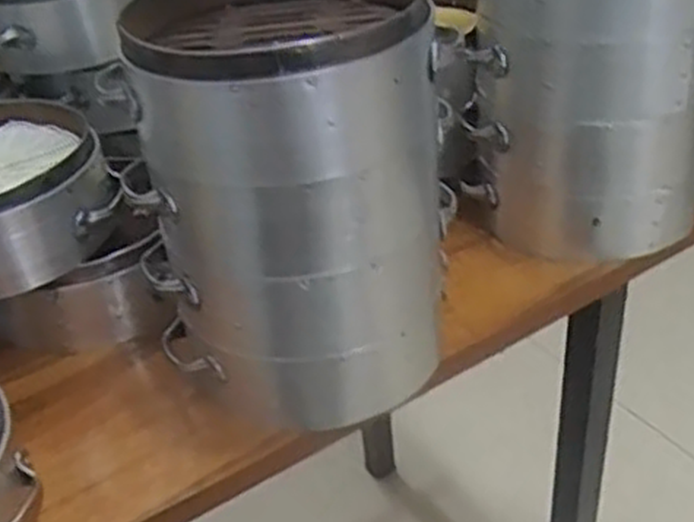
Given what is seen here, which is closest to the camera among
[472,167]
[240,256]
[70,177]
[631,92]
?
[240,256]

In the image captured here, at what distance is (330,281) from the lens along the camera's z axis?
536mm

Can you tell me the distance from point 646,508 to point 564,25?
2.898 ft

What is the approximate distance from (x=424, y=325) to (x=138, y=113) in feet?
0.793

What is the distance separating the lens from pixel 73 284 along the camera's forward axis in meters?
0.643

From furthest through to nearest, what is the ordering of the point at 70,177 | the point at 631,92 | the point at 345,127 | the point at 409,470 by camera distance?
the point at 409,470, the point at 631,92, the point at 70,177, the point at 345,127

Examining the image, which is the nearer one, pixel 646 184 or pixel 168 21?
pixel 168 21

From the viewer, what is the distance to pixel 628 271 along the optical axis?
2.418ft

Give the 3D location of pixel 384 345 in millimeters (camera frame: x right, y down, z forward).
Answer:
(25, 57, 577)

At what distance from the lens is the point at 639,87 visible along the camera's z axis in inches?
26.90

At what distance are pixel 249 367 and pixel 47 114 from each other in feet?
1.074

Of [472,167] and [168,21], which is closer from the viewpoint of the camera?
[168,21]

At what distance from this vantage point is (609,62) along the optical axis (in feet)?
2.240

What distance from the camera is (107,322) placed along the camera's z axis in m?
0.672

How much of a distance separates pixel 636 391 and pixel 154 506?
1.277 meters

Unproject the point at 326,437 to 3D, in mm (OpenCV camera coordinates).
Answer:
(-14, 123, 595)

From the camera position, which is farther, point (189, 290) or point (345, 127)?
point (189, 290)

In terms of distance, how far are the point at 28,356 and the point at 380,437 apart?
86.3 cm

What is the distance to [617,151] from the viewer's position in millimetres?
711

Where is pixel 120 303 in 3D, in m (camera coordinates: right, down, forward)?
(-0.178, 0.033, 0.669)

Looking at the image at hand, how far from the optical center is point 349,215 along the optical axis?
0.520 metres

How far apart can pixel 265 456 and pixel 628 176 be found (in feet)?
1.233

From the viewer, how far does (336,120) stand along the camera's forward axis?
1.580ft
